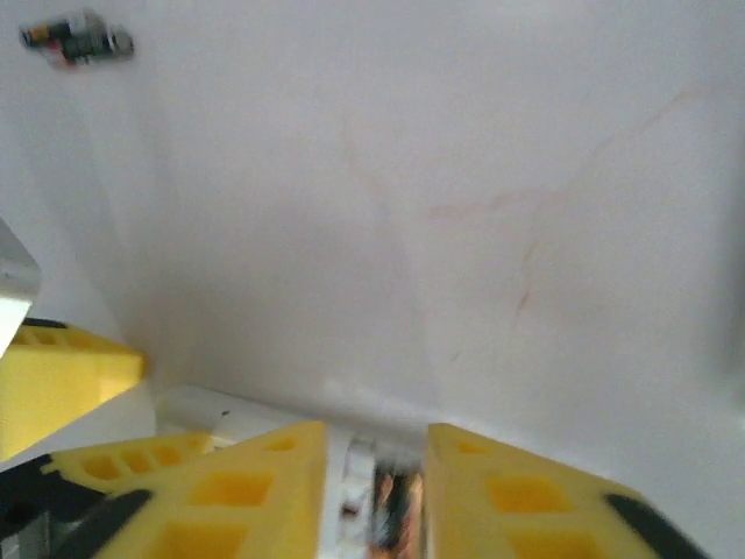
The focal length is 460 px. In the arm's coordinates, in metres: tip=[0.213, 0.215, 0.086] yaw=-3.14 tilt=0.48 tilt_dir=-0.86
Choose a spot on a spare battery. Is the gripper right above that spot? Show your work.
Spare battery: at (77, 42)
Going straight down, the gripper lands at: (443, 352)
Gap right in the picture: about -0.161 m
Gap up in the picture: about 0.124 m
Picture right, in the arm's axes = (cos(yaw), sin(yaw)) = (cos(-3.14), sin(-3.14)) = (-1.000, -0.002)
Picture up, in the arm's axes = (-sin(yaw), cos(yaw)) = (0.002, -1.000)
Move = gap right * picture right + gap up * picture up = -0.161 * (-1.000, -0.002) + 0.124 * (0.002, -1.000) = (0.161, -0.124) m
Target = tip + move = (0.213, 0.215) + (0.161, -0.124) = (0.374, 0.091) m
Distance to move = sqrt(0.161^2 + (-0.124)^2) = 0.203 m
Lined up (within 0.02 m)? 0.203 >= 0.02, so no
